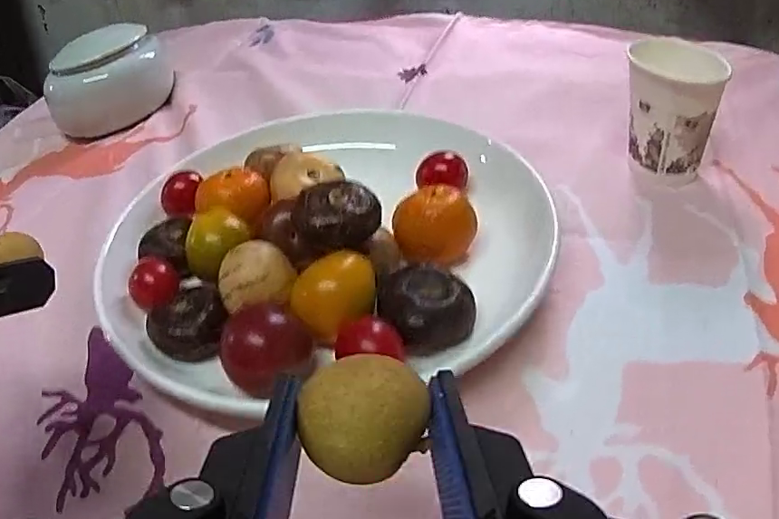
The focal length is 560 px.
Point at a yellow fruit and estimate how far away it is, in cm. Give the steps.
Pixel: (362, 410)
Edge pixels: (297, 419), (427, 419)
Size in the image = 427 - 297 = 130 px
Real size ≈ 2.6 cm
Depth = focal length * real size / size in the image = 560 * 2.6 / 130 = 11.2 cm
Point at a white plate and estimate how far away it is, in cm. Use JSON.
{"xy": [508, 267], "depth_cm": 28.4}
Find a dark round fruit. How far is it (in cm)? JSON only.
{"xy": [186, 329], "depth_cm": 25.2}
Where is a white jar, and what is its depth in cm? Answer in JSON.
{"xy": [110, 80], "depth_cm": 46.8}
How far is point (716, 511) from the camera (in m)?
0.171
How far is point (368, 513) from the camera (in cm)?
20.2
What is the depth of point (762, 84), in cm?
41.7
